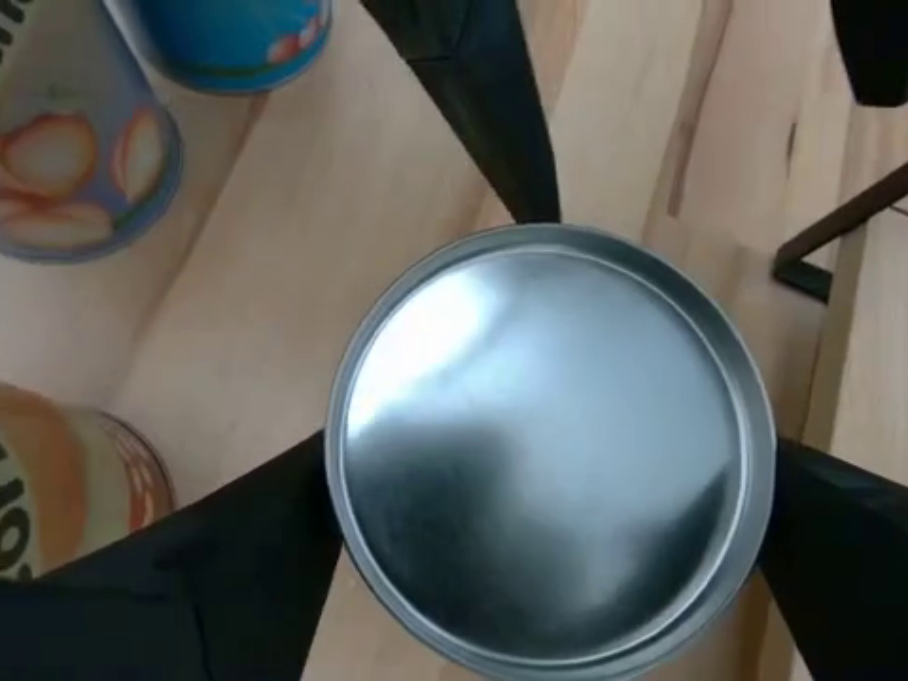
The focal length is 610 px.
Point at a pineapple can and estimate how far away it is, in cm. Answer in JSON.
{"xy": [553, 445], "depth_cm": 9.1}
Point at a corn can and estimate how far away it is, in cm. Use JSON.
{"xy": [4, 511], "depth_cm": 9.0}
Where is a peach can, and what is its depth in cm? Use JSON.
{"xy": [23, 133], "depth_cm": 12.8}
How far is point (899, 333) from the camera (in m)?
0.169
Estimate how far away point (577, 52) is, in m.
0.230
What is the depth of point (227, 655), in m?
0.065
